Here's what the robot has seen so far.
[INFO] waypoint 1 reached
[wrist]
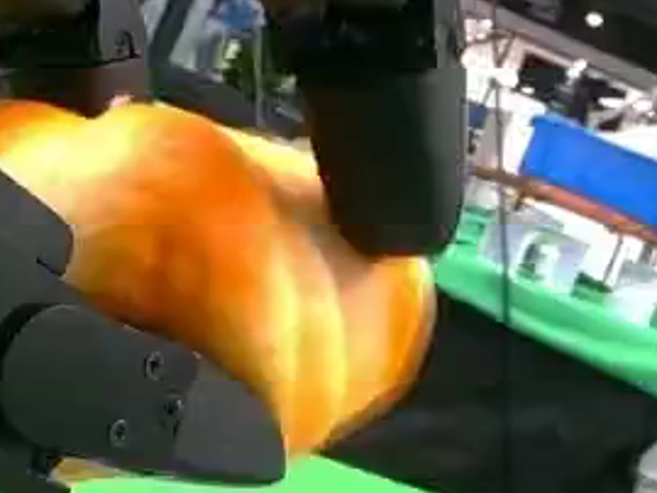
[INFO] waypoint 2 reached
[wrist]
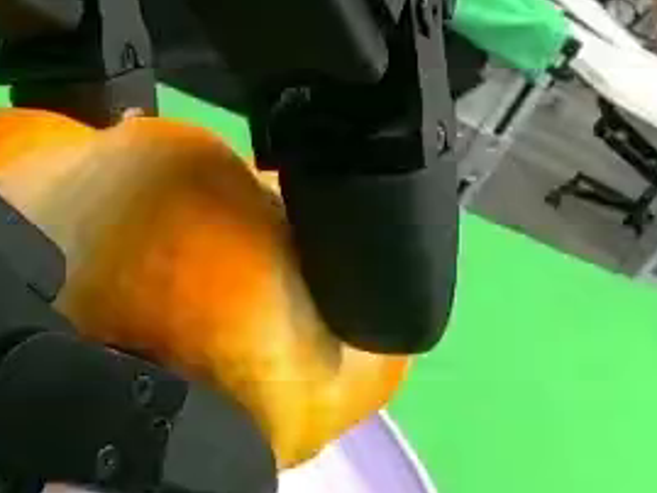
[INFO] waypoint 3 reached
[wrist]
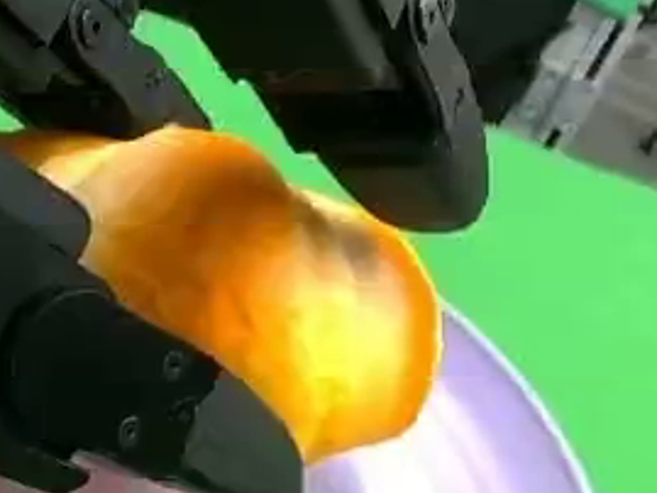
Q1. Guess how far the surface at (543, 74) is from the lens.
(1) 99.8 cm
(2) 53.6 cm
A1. 1

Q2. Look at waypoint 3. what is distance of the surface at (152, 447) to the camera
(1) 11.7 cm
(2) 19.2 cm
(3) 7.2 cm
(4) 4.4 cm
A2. 1

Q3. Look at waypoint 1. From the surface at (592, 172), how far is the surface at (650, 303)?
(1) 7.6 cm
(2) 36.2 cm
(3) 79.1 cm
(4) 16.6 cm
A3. 4

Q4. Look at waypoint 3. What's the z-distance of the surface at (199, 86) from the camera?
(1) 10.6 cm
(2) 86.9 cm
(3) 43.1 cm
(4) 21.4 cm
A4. 3

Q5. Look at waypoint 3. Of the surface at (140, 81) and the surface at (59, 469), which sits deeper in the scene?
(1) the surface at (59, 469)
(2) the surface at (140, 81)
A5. 2

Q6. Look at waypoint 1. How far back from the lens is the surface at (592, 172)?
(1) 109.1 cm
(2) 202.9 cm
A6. 1

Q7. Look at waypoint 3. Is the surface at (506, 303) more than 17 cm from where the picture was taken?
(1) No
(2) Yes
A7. 2

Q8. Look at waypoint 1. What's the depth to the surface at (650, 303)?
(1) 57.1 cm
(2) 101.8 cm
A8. 2

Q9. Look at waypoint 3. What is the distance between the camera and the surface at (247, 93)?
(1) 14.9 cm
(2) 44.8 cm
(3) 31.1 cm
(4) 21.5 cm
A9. 2

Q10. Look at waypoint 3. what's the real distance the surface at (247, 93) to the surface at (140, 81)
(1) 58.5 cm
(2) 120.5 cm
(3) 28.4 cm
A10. 3

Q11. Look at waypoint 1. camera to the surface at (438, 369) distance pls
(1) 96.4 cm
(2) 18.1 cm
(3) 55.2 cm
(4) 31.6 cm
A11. 1

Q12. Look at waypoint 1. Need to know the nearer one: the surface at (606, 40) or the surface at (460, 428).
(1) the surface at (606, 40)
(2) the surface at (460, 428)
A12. 2

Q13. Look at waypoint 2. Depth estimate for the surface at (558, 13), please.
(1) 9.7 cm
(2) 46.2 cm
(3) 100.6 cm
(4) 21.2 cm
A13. 3

